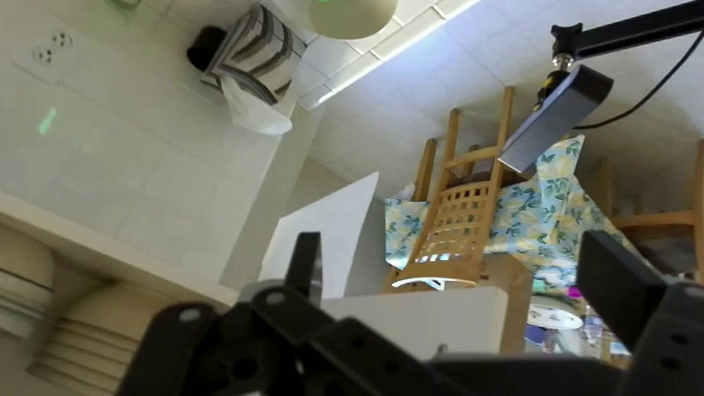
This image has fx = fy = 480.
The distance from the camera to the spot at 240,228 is 92.3 cm.
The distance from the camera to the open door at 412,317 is 36.2 cm.
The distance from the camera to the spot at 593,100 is 41.2 cm.
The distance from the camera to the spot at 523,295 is 203.4 cm.
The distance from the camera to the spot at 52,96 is 77.8 cm.
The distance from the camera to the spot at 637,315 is 12.7 cm.
